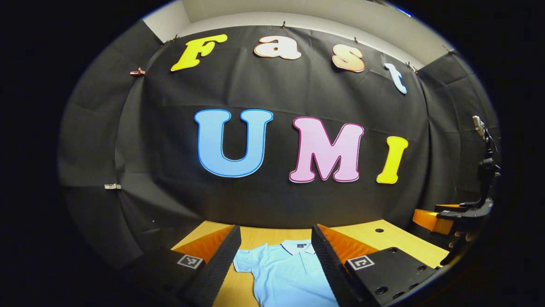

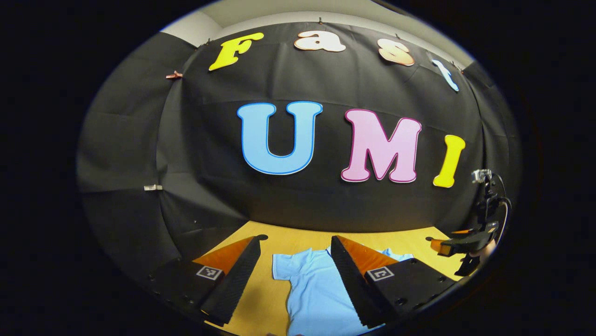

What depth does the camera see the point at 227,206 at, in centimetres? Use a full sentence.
The distance between the camera and the point at 227,206 comes out to 64.8 centimetres.
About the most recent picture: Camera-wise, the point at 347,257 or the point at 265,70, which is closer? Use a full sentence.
Checking the point at 347,257 against the point at 265,70, the one with less depth is the point at 347,257.
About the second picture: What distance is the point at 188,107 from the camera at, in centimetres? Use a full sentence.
The photo places the point at 188,107 at a depth of 54.0 centimetres.
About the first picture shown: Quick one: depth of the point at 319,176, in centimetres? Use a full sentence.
Seen from the camera, the point at 319,176 lies at a depth of 59.4 centimetres.
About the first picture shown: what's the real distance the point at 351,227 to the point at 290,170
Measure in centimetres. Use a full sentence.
The Euclidean distance from the point at 351,227 to the point at 290,170 measures 50.3 centimetres.
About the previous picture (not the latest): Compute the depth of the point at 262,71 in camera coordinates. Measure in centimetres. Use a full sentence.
Looking through the camera, the point at 262,71 is about 57.0 centimetres away.
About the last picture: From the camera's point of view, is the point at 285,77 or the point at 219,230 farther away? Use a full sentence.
As for the point at 219,230 and the point at 285,77, the farther away is the point at 219,230.
